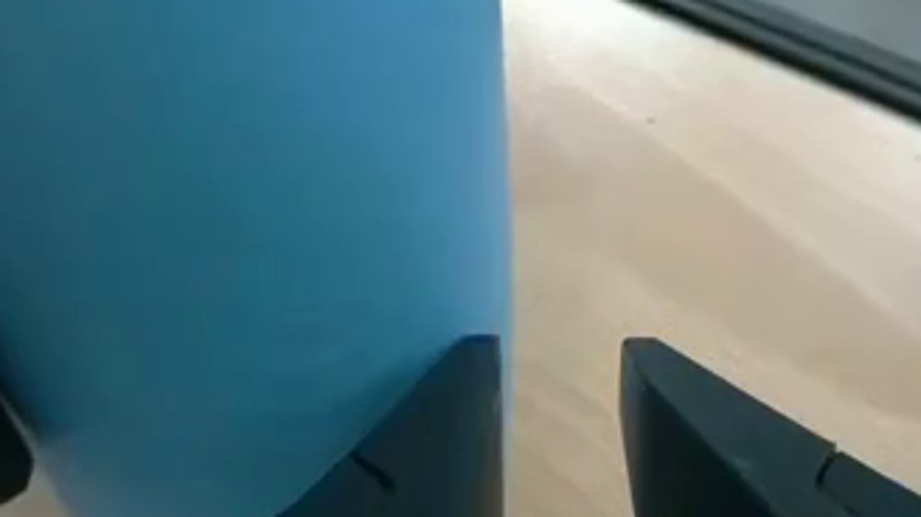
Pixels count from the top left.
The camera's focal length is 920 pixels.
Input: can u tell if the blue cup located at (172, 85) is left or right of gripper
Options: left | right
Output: left
